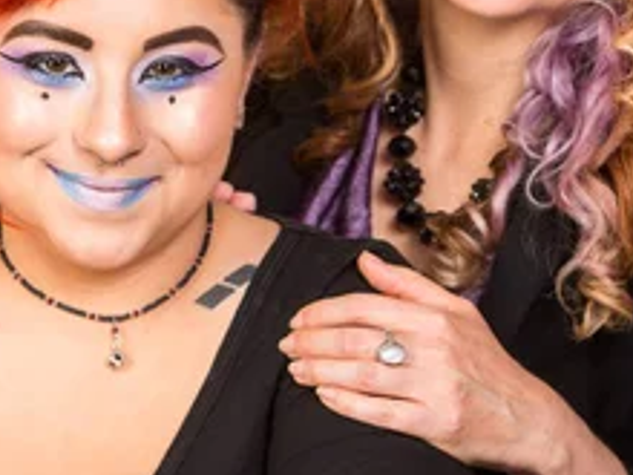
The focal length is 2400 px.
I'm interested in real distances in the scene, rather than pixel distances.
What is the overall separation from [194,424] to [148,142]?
204mm

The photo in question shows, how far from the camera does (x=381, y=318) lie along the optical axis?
5.73 feet

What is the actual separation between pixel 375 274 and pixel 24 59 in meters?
0.32

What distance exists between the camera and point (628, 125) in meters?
2.13

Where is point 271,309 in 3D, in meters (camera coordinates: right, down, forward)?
(-0.03, 0.05, 1.77)

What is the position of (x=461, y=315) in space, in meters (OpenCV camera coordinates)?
(0.11, 0.06, 1.82)

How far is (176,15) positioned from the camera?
5.51ft

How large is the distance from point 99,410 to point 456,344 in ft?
0.87

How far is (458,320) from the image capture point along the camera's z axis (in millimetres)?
1808

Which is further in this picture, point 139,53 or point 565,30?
point 565,30

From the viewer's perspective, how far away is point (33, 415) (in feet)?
5.64

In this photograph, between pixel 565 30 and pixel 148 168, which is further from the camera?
pixel 565 30

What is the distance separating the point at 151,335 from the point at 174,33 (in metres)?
0.23

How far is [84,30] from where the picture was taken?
166 cm

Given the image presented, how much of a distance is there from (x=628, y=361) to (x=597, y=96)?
0.79 feet

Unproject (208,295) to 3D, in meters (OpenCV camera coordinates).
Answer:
(-0.08, 0.04, 1.78)

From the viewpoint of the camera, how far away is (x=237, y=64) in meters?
1.75

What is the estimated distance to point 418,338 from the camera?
175cm

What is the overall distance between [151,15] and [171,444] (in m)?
0.30

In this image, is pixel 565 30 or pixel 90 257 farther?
pixel 565 30

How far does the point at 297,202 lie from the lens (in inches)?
92.0
